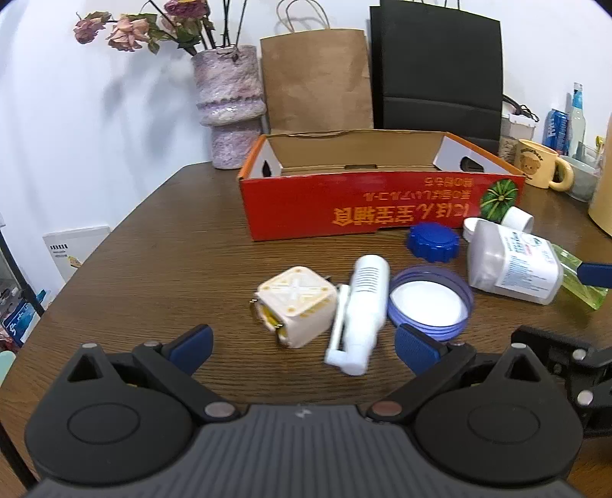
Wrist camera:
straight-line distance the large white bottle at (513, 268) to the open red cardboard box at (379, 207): 146 millimeters.
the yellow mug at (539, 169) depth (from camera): 397 millimeters.
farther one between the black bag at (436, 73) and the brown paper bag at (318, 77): The brown paper bag.
